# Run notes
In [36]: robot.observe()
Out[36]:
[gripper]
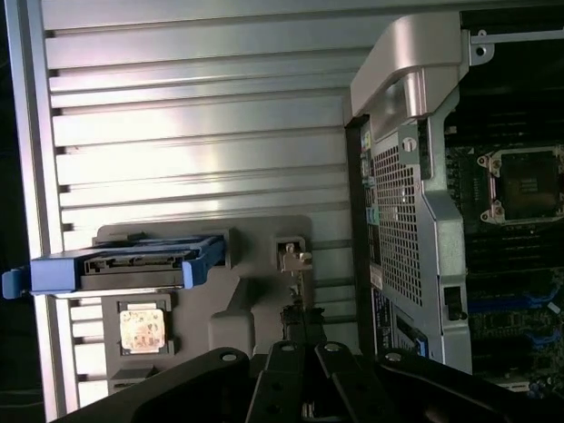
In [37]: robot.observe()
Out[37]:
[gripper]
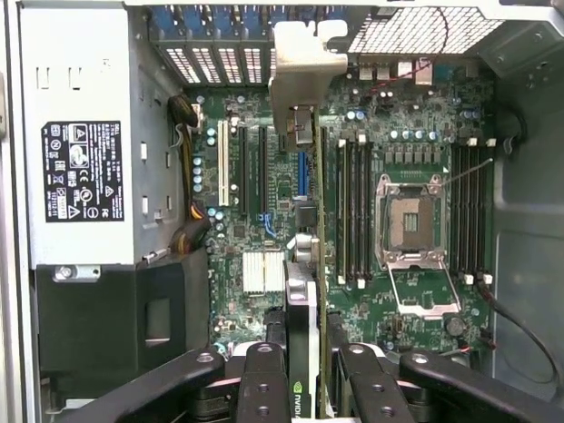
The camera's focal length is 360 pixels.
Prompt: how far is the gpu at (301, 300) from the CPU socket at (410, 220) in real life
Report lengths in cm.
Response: 28.1

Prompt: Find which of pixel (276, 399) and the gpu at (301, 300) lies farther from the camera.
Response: gpu at (301, 300)

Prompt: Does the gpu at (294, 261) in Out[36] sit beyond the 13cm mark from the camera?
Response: Yes

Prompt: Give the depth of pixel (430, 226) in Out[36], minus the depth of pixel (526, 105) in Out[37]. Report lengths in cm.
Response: -12.5

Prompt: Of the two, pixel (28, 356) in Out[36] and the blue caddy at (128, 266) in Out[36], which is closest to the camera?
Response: blue caddy at (128, 266) in Out[36]

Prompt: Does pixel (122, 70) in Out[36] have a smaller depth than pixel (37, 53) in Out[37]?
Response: No

